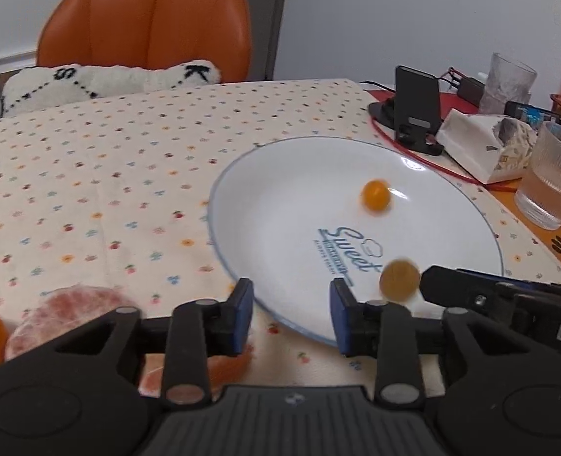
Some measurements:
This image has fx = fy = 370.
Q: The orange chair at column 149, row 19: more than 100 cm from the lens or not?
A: no
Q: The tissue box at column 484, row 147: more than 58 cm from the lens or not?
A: no
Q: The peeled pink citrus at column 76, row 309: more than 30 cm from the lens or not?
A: no
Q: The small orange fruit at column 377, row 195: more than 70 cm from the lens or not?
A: no
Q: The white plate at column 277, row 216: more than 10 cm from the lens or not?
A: yes
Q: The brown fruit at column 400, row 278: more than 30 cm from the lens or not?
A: no
